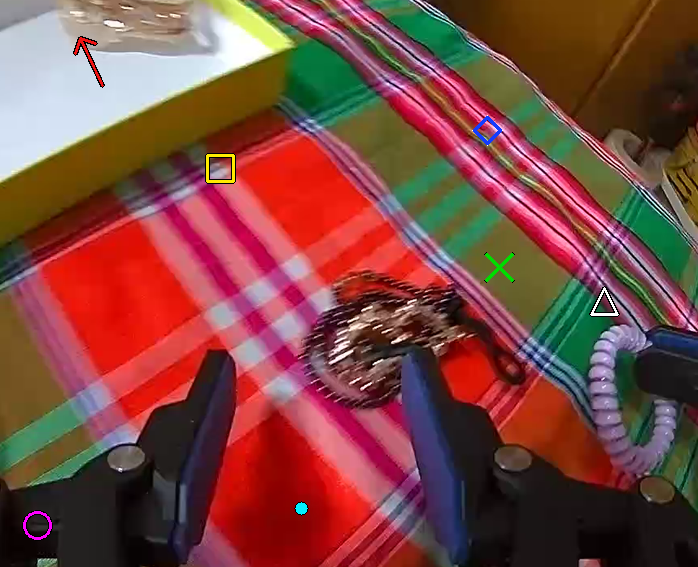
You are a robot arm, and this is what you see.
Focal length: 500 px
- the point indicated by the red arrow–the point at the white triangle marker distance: 285mm
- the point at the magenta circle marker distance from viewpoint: 65mm
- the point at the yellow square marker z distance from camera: 191mm
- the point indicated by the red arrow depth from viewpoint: 202mm
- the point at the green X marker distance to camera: 207mm
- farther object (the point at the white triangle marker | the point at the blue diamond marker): the point at the blue diamond marker
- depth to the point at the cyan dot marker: 137mm
